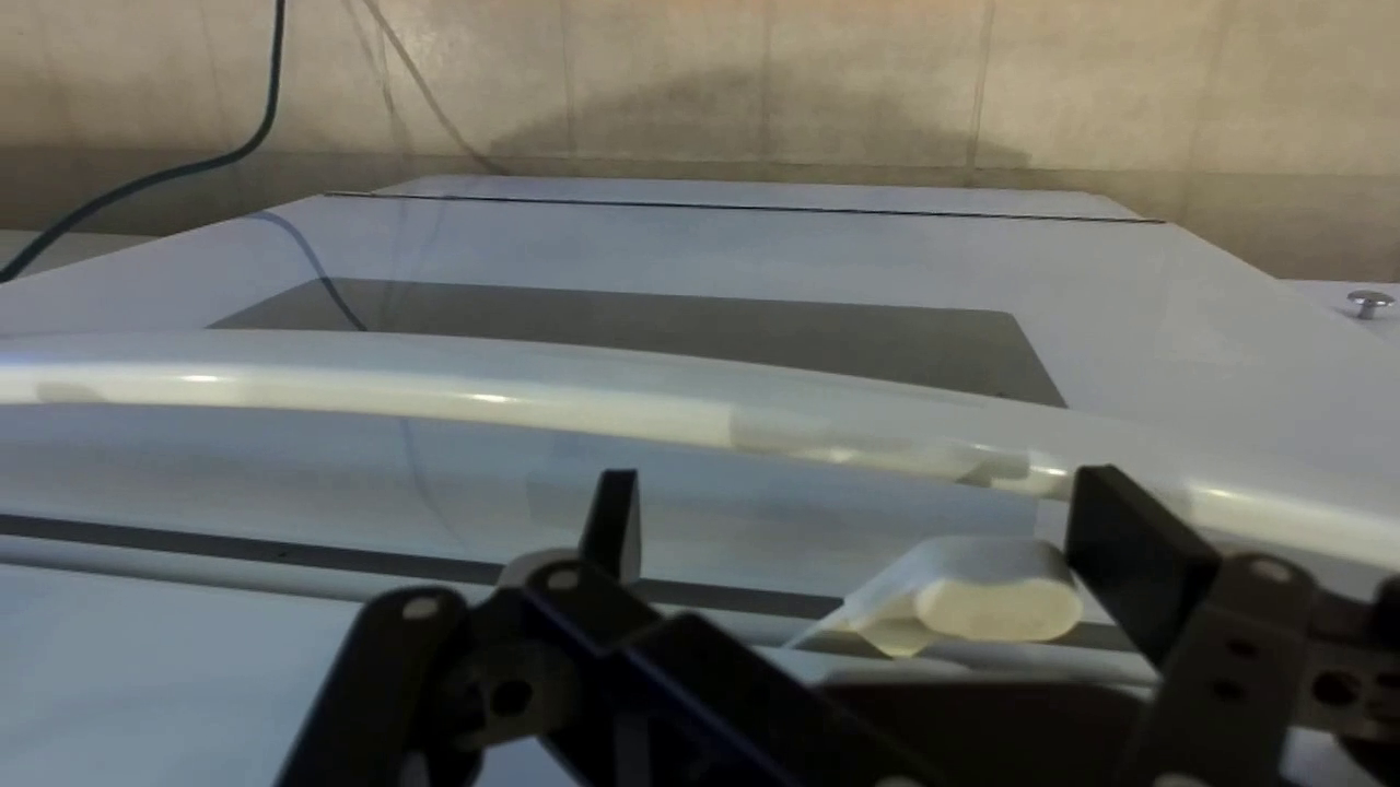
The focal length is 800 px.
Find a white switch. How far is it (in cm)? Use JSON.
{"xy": [991, 607], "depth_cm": 15.8}
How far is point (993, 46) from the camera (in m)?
0.874
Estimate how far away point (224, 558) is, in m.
0.222
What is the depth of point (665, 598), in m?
0.208
